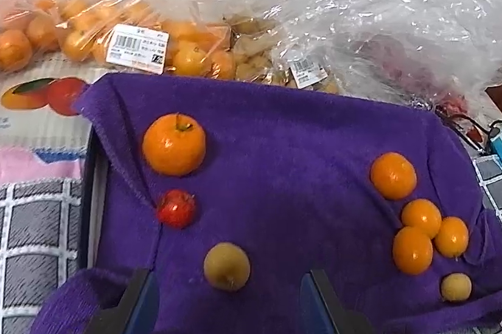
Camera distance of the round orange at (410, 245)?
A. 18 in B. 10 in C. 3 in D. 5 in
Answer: B.
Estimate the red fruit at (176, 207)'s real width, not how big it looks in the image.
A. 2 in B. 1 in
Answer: B.
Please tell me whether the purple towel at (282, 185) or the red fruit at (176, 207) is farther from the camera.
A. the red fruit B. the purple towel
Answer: B.
